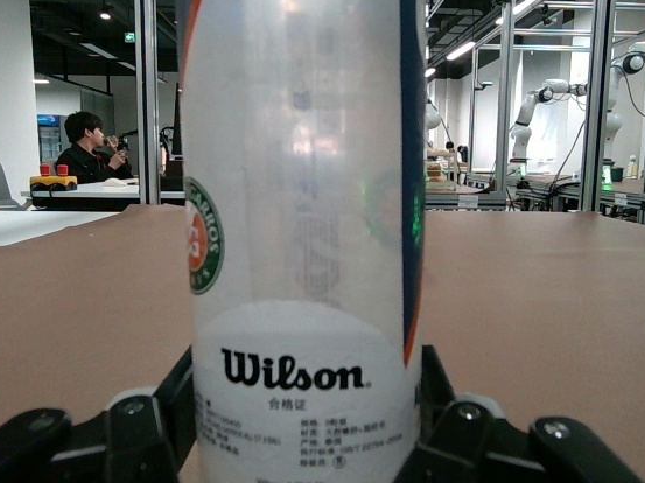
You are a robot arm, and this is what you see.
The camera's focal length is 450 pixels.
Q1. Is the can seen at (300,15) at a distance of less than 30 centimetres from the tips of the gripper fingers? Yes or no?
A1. yes

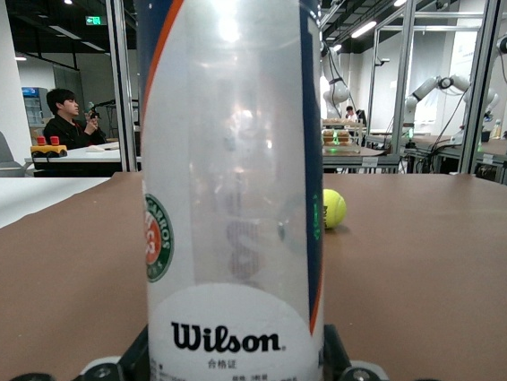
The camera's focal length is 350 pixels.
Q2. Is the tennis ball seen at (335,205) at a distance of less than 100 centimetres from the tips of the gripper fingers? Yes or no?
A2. yes

